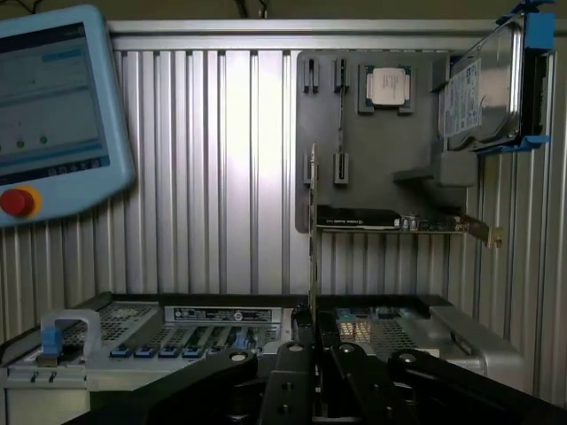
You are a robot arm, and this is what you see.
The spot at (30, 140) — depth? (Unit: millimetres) Estimated at 394 millimetres.
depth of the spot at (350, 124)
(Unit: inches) I'd estimate 16 inches.
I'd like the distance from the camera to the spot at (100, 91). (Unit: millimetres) Around 383 millimetres.
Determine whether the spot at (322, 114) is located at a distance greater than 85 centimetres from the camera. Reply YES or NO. NO
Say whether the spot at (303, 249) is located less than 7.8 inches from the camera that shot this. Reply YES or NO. NO
